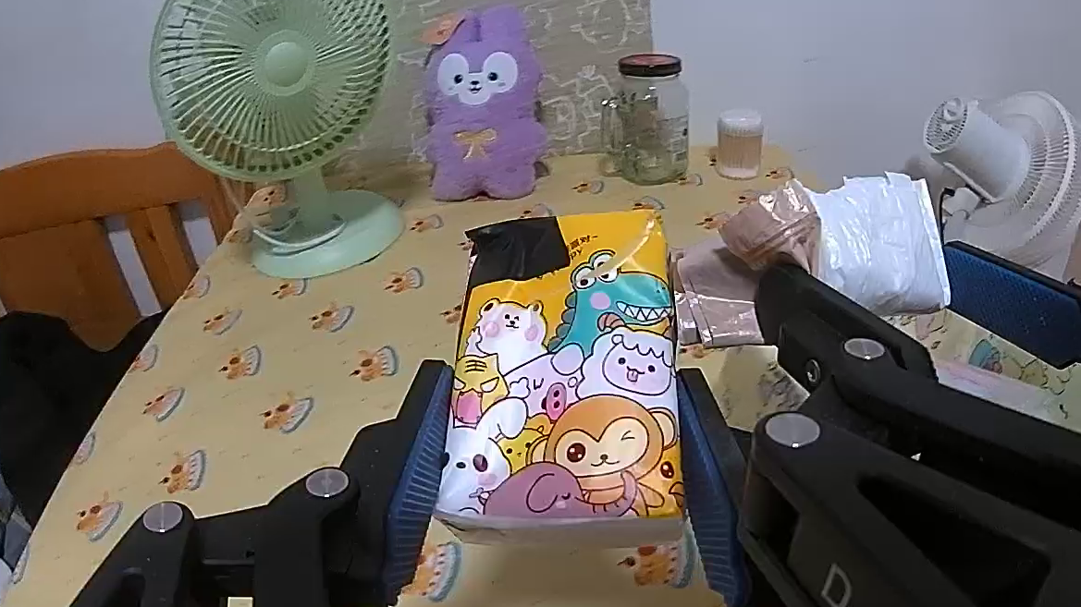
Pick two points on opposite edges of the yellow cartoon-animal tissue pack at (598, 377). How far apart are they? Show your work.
Actual span ≈ 4.6 cm
Edges: (453, 385), (677, 373)
Span in pixels = √((677 - 453)² + (385 - 373)²) = 224 px
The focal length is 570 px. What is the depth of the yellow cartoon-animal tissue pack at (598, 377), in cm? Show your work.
Depth = focal length × actual span / span in pixels = 570 × 4.6 / 224 = 11.7 cm
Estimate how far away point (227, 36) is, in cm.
37.4
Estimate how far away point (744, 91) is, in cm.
74.4
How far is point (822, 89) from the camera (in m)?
0.75
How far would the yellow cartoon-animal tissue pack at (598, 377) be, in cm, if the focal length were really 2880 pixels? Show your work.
Depth = focal length × actual span / span in pixels = 2880 × 4.6 / 224 = 59.1 cm
